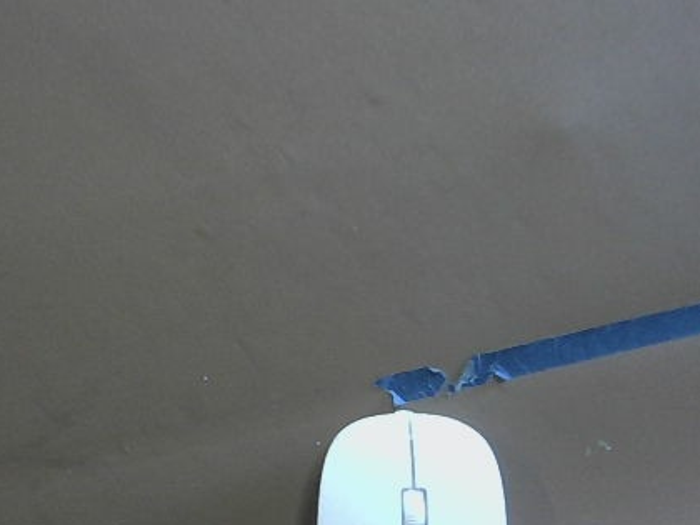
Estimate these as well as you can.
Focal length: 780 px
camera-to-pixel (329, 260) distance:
244 mm
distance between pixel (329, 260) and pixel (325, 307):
15 mm
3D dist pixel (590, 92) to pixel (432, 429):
115 mm
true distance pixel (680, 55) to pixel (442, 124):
78 mm
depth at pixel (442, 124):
245 mm
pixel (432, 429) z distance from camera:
237 mm
